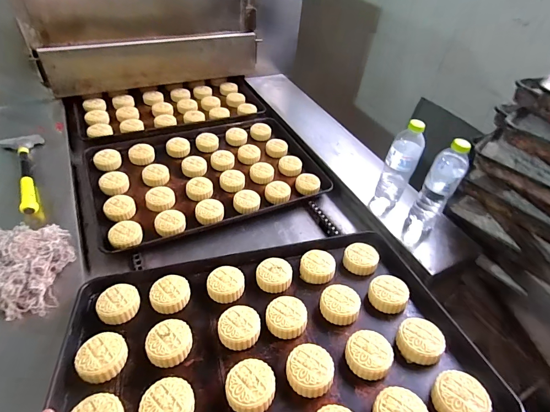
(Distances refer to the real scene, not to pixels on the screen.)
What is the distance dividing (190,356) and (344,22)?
1.81 meters

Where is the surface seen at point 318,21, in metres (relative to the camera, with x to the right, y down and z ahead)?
(0.239, -1.007, 1.786)

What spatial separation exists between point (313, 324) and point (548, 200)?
1.935 feet

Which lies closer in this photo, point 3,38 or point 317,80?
point 3,38

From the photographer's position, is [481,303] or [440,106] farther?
[440,106]

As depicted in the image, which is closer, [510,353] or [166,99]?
[510,353]

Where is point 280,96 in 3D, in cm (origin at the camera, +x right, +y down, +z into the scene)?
(2.1, -43.1, 128.1)

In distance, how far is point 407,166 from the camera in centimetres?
74.1

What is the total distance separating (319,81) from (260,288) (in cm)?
166.0

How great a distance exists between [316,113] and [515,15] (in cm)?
70.2

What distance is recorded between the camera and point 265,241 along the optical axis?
797mm

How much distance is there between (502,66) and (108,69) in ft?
4.34

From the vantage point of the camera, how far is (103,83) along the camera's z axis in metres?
1.09

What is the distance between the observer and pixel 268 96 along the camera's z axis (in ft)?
4.22

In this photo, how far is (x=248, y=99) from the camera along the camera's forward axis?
120.6cm

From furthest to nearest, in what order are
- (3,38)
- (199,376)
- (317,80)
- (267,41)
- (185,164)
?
(317,80), (267,41), (3,38), (185,164), (199,376)

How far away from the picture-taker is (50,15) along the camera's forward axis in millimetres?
934

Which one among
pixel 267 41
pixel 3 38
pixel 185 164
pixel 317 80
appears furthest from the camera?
pixel 317 80

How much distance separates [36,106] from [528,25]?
5.265 ft

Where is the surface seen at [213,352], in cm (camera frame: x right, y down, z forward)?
(-9.7, 22.9, 51.2)

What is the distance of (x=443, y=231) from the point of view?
0.78 m

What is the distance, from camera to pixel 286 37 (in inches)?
51.22

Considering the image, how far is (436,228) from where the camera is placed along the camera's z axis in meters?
0.79
